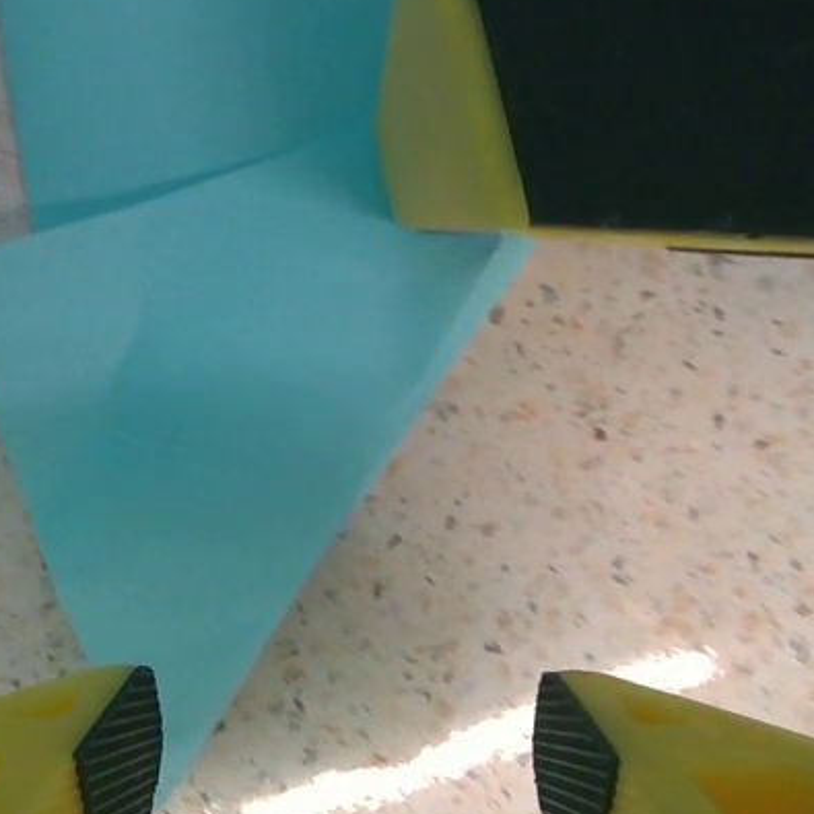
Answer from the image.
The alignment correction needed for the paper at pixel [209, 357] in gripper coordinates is 2 cm to the left and 2 cm up.
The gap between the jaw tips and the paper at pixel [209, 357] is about 6 cm.
